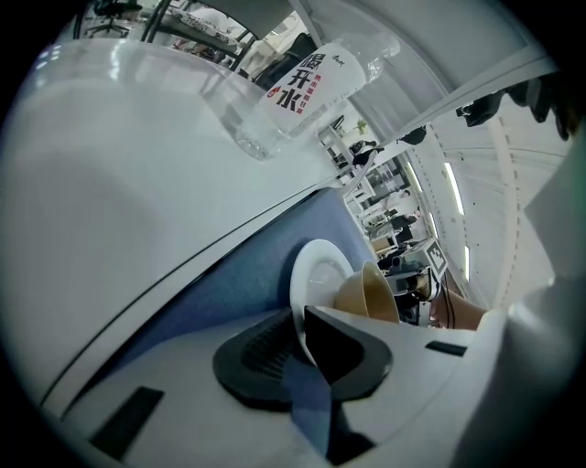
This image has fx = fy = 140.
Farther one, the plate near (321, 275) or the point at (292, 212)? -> the point at (292, 212)
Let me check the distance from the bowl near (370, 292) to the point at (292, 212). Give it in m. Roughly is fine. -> 0.15 meters
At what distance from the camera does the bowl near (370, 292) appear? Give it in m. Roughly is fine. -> 0.17 meters
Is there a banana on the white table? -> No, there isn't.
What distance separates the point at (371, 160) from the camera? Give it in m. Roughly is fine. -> 0.70 meters
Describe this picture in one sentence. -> A tilted wide-angle view shows a black gripper at a white plate beside a tan cup or bowl, with a clear labeled bottle on a white table and a cluttered workspace in the background.
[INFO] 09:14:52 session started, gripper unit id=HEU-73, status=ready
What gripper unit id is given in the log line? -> The gripper unit id is HEU-73.
